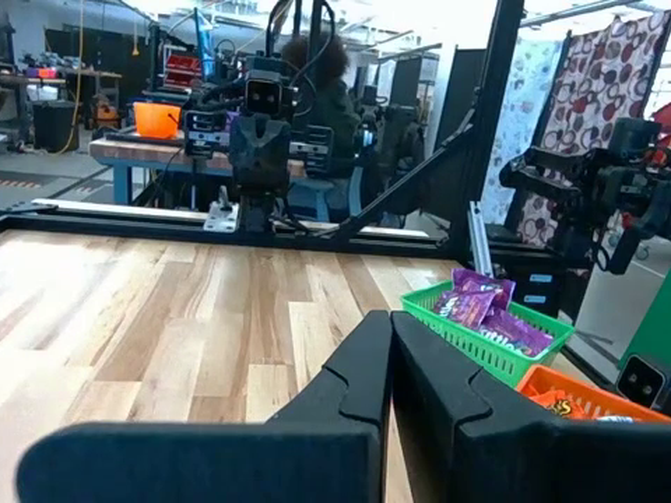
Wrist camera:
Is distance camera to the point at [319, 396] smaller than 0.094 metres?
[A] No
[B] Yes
[B]

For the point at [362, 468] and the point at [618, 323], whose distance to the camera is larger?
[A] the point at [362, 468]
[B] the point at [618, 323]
[B]

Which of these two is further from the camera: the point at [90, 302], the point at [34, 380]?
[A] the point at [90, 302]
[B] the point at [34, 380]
[A]

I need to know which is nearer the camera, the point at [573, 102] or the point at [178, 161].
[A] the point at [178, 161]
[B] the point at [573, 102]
[A]

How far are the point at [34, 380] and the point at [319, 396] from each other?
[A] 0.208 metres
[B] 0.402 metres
[B]

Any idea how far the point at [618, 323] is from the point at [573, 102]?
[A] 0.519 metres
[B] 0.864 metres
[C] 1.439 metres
[C]

